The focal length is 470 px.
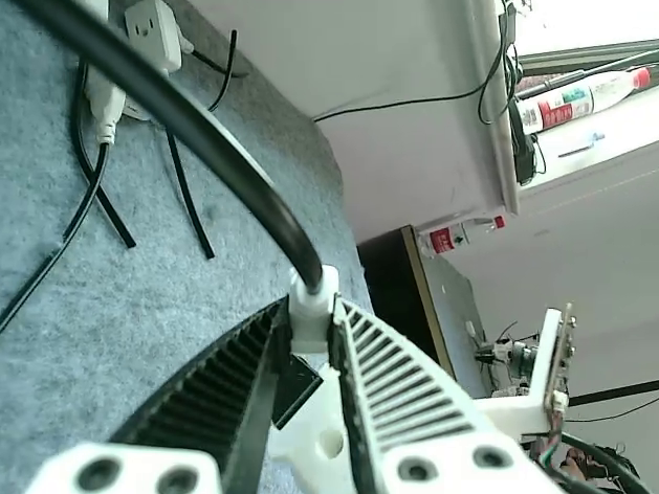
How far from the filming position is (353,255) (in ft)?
2.028

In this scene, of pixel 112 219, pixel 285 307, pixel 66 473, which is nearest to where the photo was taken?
pixel 66 473

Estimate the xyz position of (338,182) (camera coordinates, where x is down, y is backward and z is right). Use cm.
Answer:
(-9.2, -67.5, 1.3)

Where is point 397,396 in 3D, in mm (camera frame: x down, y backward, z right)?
(30, -94, 14)

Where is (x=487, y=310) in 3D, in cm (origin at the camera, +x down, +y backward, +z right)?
(31.6, -236.8, 78.9)

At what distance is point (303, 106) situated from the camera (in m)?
0.632

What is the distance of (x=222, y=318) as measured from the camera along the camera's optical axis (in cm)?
31.7

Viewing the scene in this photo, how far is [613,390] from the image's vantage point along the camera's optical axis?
2240 mm

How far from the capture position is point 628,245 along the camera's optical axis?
78.03 inches

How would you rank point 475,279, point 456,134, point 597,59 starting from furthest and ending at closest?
point 475,279 > point 597,59 > point 456,134

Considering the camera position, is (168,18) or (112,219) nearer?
(112,219)

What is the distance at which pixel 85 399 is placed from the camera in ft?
0.682

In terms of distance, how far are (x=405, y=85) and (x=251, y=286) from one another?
0.414 meters

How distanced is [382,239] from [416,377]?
4.533 ft

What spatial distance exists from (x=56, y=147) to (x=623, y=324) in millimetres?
2608

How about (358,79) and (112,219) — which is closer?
(112,219)

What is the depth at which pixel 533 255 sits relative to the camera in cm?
199.6

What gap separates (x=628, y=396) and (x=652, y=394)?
0.147m

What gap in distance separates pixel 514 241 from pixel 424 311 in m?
0.687

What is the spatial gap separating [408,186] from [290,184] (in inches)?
22.49

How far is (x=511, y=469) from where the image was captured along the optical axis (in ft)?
0.240

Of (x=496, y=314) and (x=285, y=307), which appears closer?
(x=285, y=307)

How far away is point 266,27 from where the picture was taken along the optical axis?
0.488m
